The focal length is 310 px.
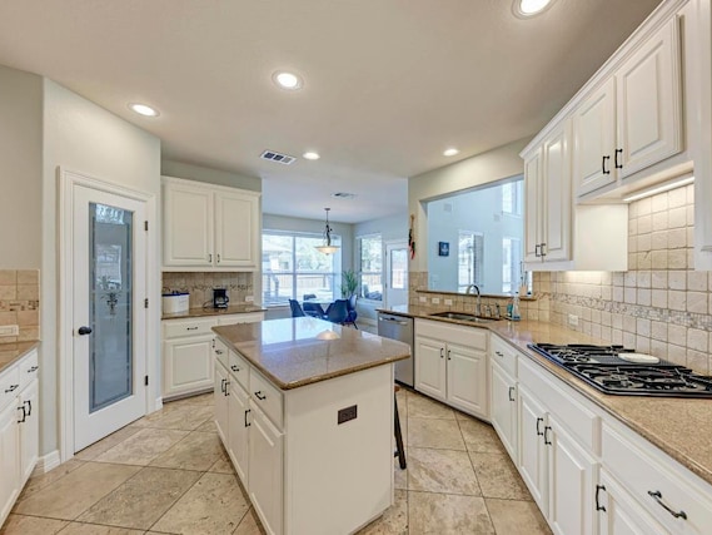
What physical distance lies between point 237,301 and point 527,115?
3.94 meters

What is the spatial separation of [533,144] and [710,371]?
177 centimetres

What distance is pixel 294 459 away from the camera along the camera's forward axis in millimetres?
1396

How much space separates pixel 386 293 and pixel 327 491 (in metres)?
6.07

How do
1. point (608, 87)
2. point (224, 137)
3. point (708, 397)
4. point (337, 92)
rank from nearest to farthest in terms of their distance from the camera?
point (708, 397)
point (608, 87)
point (337, 92)
point (224, 137)

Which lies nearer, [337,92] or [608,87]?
[608,87]

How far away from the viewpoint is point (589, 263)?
1.86 meters

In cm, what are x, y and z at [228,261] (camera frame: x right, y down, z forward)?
(-157, -8, 398)

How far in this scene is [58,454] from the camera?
90.3 inches

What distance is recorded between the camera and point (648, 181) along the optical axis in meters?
1.37

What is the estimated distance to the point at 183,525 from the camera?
1740mm

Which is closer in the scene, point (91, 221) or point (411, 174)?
point (91, 221)

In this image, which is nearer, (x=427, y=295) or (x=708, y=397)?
(x=708, y=397)

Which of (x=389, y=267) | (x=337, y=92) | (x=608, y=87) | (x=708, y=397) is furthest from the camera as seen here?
(x=389, y=267)

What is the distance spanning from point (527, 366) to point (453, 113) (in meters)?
1.98

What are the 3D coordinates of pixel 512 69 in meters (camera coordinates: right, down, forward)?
(1.00, -1.25, 1.94)

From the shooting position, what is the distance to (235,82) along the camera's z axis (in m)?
2.18

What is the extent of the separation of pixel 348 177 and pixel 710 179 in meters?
3.76

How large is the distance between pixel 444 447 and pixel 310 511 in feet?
4.42

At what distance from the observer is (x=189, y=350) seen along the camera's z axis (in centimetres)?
341

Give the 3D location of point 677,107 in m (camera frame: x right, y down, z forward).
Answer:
(1.24, -0.62, 1.15)

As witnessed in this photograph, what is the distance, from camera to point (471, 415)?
287cm

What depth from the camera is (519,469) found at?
1962 millimetres
